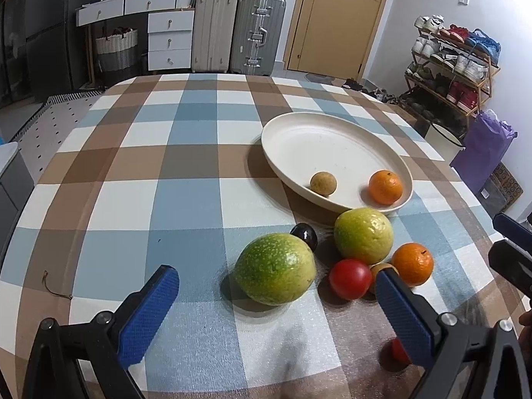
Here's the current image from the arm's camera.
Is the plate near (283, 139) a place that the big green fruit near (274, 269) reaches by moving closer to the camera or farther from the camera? farther
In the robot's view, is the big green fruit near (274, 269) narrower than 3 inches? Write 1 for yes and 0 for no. 1
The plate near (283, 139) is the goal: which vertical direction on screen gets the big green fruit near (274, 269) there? up
